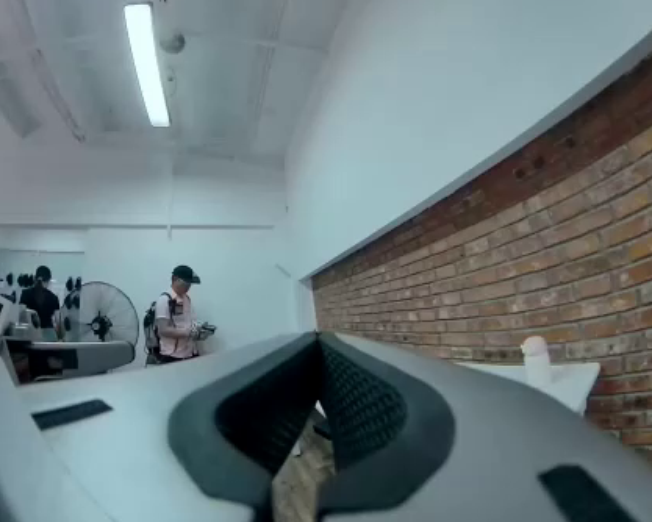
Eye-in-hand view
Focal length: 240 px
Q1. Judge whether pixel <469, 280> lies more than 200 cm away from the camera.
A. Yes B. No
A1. B.

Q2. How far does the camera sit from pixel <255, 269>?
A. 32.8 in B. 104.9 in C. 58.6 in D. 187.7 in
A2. B.

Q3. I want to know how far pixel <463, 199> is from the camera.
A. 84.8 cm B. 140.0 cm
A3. A.

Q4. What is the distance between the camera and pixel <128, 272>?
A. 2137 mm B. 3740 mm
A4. A.

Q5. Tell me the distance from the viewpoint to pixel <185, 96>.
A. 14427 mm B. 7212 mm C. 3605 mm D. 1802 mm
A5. D.

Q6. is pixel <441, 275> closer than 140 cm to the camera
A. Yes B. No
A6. A.

